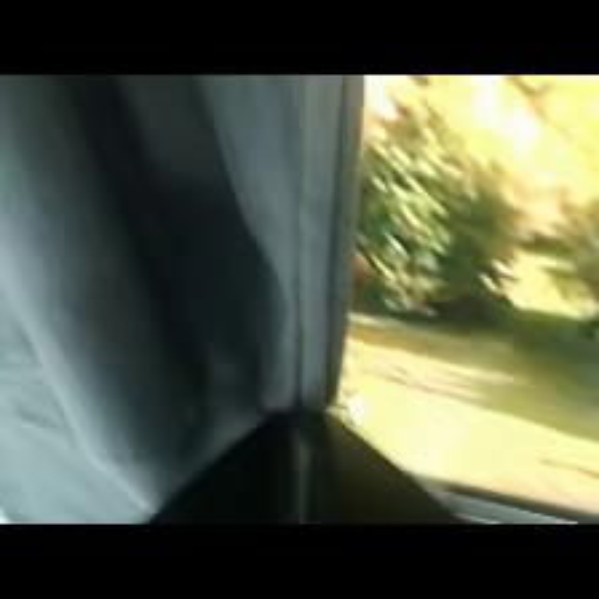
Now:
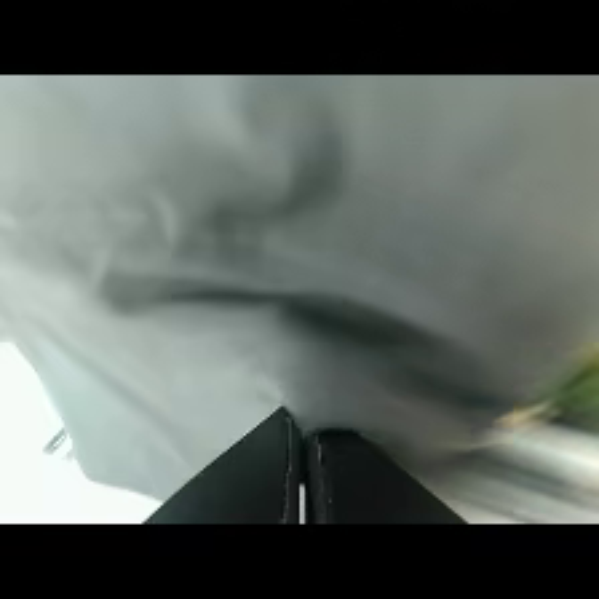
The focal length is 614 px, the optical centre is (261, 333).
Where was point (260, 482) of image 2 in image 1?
on the gripper
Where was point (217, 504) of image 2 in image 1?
on the gripper
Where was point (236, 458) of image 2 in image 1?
on the gripper
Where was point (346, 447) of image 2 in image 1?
on the gripper
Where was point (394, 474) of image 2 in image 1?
on the gripper
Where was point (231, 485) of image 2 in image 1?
on the gripper
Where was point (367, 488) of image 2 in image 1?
on the gripper
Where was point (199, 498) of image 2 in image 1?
on the gripper
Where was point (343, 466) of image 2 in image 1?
on the gripper
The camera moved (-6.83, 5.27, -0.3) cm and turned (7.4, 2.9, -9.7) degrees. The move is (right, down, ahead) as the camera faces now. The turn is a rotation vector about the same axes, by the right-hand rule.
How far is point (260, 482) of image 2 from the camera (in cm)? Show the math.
Same point in image 1: it moves with the camera, so can't triangulate
Estimated depth ≈ 11.6 cm
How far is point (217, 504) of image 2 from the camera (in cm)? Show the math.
Same point in image 1: it moves with the camera, so can't triangulate
Estimated depth ≈ 10.7 cm
